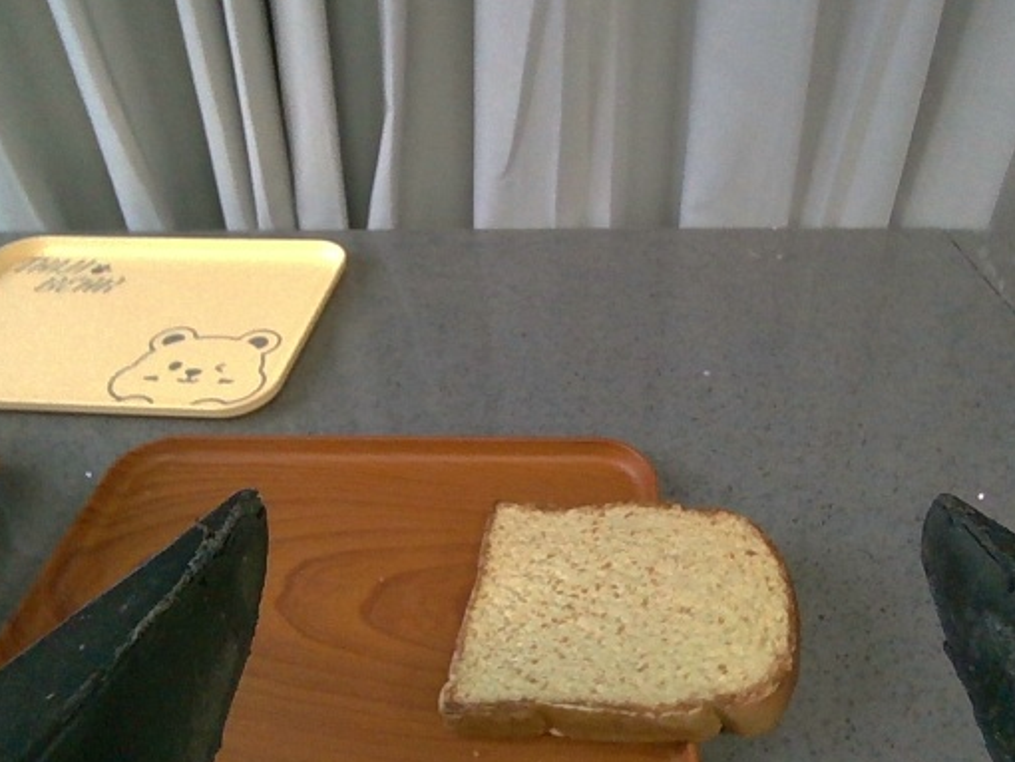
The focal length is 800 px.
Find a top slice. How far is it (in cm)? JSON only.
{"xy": [623, 621], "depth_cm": 34.1}
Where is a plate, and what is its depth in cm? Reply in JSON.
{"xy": [377, 518], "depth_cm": 42.5}
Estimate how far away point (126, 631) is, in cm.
7.1
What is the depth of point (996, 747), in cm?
8.6
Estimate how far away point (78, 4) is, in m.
0.613
